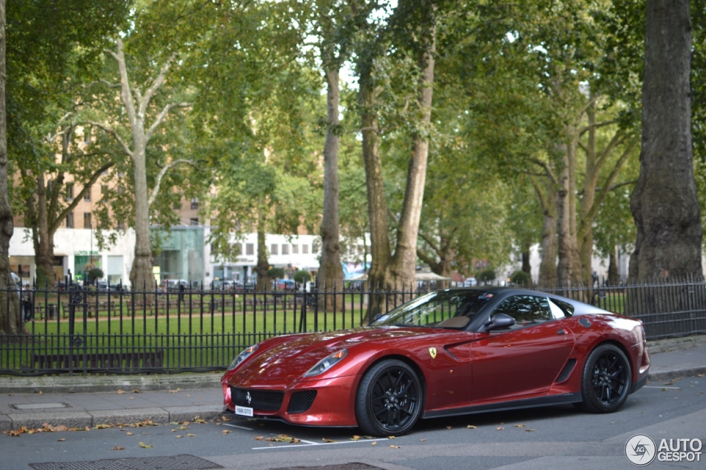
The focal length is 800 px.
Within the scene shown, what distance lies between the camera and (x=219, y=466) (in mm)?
6141

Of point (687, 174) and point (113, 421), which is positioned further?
point (687, 174)

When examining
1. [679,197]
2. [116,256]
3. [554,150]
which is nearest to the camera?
[679,197]

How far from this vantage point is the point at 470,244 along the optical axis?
184ft

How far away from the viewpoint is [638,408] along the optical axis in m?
9.12

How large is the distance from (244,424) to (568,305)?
3.78 m

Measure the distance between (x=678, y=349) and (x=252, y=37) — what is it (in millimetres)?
18272

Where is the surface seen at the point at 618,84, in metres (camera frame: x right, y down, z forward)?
(8.98, -5.08, 27.20)

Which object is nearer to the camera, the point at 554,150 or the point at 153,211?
the point at 554,150

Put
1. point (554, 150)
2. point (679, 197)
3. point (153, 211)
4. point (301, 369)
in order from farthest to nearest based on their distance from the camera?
point (153, 211), point (554, 150), point (679, 197), point (301, 369)

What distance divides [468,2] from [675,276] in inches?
387

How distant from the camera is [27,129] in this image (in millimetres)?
25062

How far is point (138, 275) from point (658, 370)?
88.6 ft

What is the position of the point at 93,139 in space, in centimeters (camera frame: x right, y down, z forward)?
(-2027, -745, 6269)

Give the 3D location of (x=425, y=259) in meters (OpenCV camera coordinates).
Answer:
(5.27, 1.76, 58.31)

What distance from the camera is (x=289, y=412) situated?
7270 millimetres

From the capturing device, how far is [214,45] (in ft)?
88.9

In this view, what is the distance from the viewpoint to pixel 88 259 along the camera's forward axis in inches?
2623

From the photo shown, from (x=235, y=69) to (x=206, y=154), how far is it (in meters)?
11.2

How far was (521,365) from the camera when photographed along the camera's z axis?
818cm

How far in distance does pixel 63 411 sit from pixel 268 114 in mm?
25483

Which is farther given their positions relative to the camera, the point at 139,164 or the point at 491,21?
the point at 139,164

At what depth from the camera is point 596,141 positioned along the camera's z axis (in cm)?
5191
